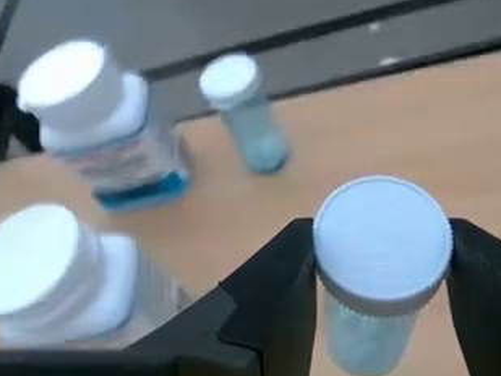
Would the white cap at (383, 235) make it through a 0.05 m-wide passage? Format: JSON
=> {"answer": true}
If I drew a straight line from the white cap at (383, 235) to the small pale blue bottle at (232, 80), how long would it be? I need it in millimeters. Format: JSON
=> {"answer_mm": 149}
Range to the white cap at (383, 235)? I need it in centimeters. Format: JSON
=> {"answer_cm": 9.5}
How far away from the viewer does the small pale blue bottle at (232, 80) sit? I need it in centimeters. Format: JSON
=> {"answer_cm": 22.7}
